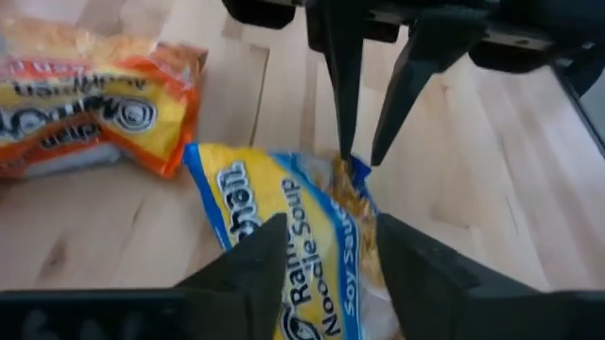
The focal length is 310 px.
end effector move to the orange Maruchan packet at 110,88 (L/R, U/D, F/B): 0.11 metres to the left, then 0.04 metres up, then 0.06 metres forward
